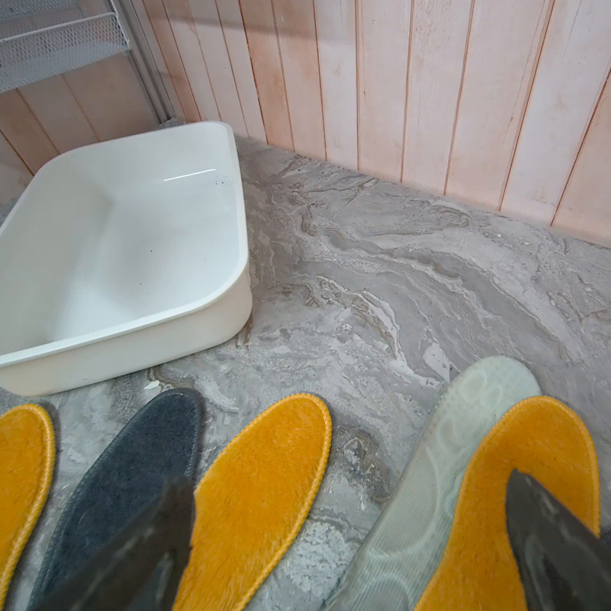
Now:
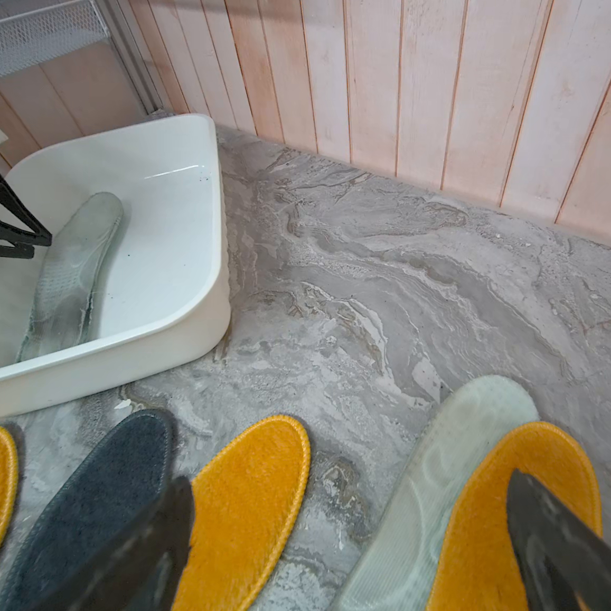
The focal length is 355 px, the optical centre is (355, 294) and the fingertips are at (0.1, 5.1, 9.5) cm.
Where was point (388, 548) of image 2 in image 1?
[407, 506]
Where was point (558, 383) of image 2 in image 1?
[557, 364]
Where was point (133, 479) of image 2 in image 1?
[167, 449]
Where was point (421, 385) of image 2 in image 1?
[431, 367]
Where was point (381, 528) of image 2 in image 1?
[399, 490]
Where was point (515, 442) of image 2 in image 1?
[519, 413]
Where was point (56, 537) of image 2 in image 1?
[96, 500]
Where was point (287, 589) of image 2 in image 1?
[314, 544]
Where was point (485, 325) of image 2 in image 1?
[489, 314]
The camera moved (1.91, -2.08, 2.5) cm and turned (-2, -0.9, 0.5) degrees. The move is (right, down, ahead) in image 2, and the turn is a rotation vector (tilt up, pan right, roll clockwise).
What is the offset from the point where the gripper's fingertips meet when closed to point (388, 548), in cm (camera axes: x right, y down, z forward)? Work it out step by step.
Same point in image 1: (407, 506)
Lens distortion: small
Without the rotation = (407, 506) rotated by (2, 0.9, -0.5) degrees = (413, 490)
Shift in y = 490 − 548 = -58 px
Pixels from centre = 490 − 294 = 196 px
Depth = (focal length × move down − pixels from centre × move ahead) / shift = (355 × (-2.08) − 196 × 2.5) / (-58) = (-738.4 − 490) / (-58) = -1228.4 / (-58) = 21.2 cm
Right of the camera ≈ 2.0 cm
Down from the camera ≈ 14.2 cm
Offset = (right, down, depth) − fingertips = (2.0, 14.2, 21.2) − (0.1, 5.1, 9.5) = (1.9, 9.1, 11.7) cm
Between the fingers? no
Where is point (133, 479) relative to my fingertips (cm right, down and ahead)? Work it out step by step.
Same point in image 1: (167, 449)
Lens distortion: small
Without the rotation = (167, 449) rotated by (2, 0.9, -0.5) degrees = (178, 435)
Shift in x = 178 − 133 = 45 px
Pixels from centre = 178 − 355 = -177 px
Depth = (focal length × move right − pixels from centre × move ahead) / shift = (355 × 1.91 − (-177) × 2.5) / 45 = (678.05 − (-442.5)) / 45 = 1120.55 / 45 = 24.9 cm
Right of the camera ≈ -15.5 cm
Down from the camera ≈ 12.1 cm
Offset = (right, down, depth) − fingertips = (-15.5, 12.1, 24.9) − (0.1, 5.1, 9.5) = (-15.6, 7.0, 15.4) cm
Between the fingers? no
